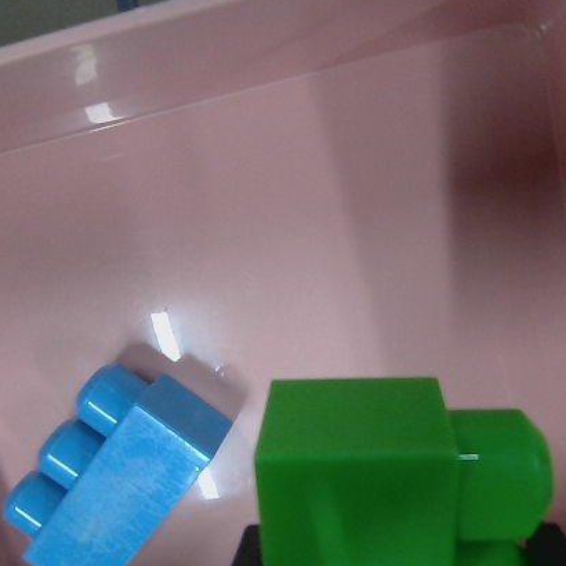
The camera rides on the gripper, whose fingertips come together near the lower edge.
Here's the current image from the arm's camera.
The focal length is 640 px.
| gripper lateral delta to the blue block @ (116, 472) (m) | left by 0.107 |
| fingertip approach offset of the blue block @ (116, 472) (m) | 0.096 |
